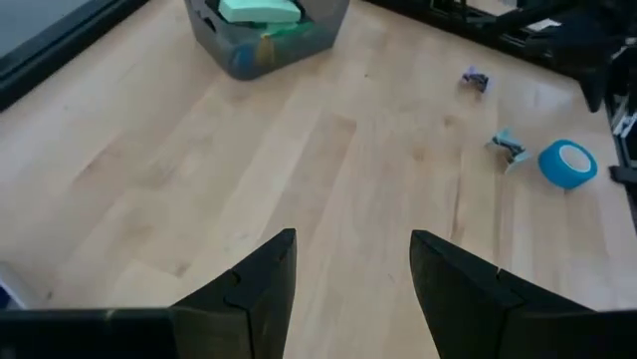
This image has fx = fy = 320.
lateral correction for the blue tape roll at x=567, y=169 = right
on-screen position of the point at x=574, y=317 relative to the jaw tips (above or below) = below
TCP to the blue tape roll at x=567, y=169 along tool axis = 28.6 cm
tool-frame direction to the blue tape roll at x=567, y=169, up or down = down
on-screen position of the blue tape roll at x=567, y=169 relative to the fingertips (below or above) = above
